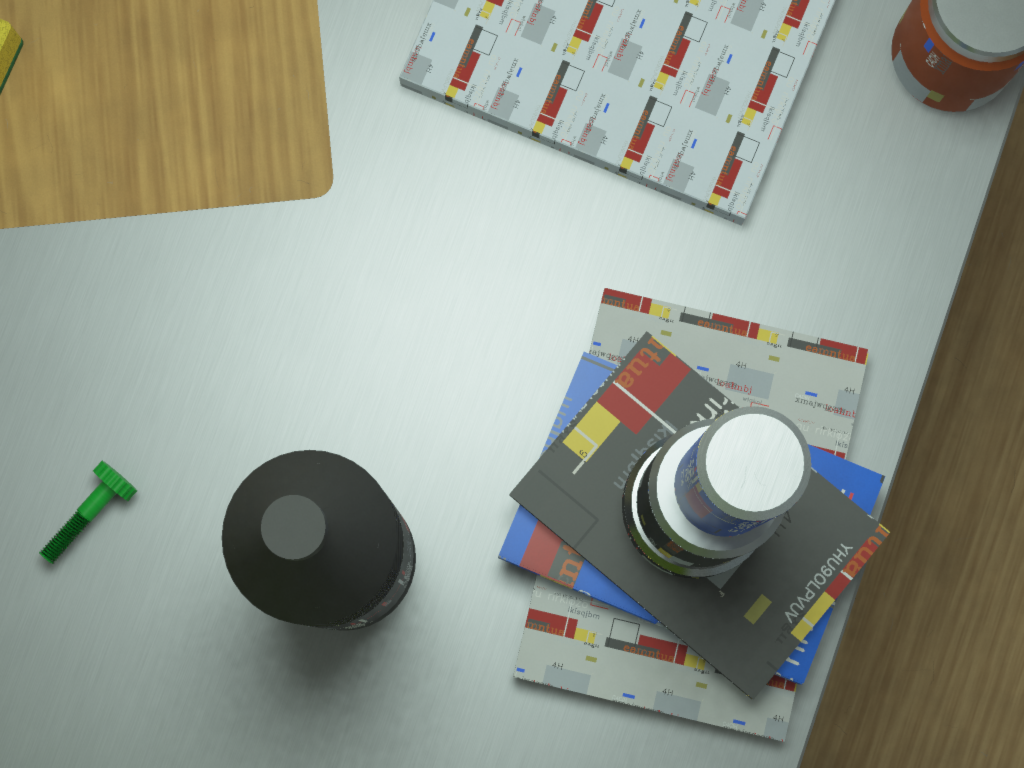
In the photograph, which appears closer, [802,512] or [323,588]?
[323,588]

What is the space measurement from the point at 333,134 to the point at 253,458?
0.211 meters

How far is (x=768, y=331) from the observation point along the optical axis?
1.266 meters

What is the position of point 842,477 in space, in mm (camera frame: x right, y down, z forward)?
(198, 56, 1234)

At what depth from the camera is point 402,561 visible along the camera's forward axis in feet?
3.653

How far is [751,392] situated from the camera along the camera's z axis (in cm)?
126.1

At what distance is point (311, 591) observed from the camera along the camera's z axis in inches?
39.49

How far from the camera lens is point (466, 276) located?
4.230 ft

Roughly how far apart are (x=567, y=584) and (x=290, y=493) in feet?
0.924

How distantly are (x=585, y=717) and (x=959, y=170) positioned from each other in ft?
1.364

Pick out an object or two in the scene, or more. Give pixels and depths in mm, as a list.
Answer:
- bolt (89,509): 1249 mm
- book (729,604): 1214 mm

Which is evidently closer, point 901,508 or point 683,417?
point 683,417

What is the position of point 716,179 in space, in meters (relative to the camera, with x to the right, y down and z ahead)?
(0.127, -0.127, 1.276)

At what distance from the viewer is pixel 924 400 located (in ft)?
6.284

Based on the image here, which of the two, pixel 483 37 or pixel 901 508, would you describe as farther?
pixel 901 508

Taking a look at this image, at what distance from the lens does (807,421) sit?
1259mm

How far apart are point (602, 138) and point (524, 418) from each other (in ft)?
0.592

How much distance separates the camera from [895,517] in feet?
6.237
